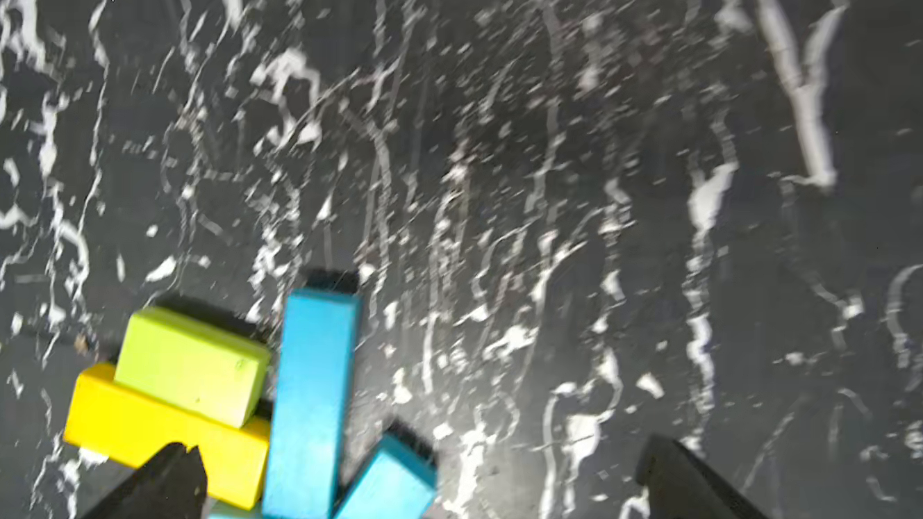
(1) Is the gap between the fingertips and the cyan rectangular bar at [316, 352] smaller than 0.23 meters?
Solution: Yes.
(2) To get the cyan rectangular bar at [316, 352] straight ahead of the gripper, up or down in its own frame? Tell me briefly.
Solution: Go down.
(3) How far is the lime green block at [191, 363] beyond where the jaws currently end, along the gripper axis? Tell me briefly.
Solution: Something like 0.086 meters.
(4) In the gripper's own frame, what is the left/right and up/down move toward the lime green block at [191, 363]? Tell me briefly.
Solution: Shift 0.102 meters to the left and 0.061 meters down.
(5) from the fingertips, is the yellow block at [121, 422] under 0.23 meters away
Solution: Yes.
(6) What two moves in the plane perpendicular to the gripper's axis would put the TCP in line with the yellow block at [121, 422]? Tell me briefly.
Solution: Shift 0.132 meters to the left and 0.082 meters down.
